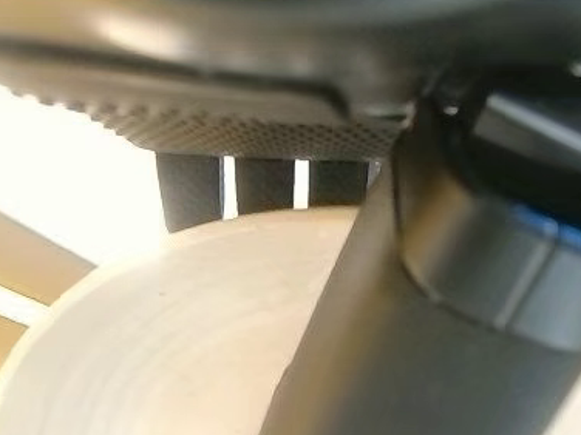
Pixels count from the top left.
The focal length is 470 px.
If you measured from the camera, would pixel 422,383 or pixel 315,267 be closer? Answer: pixel 422,383
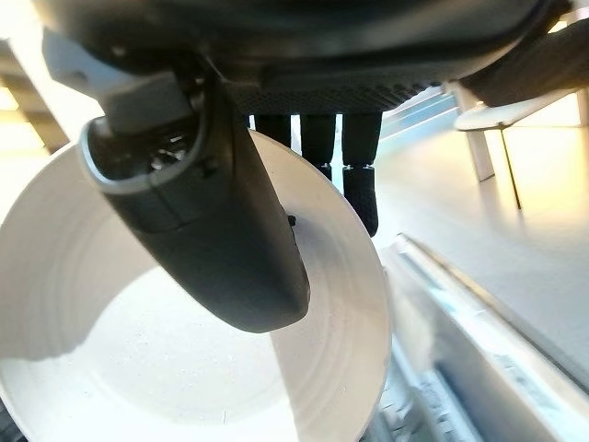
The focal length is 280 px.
If you measured from the camera, would pixel 51,396 or pixel 546,21 be closer? Answer: pixel 546,21
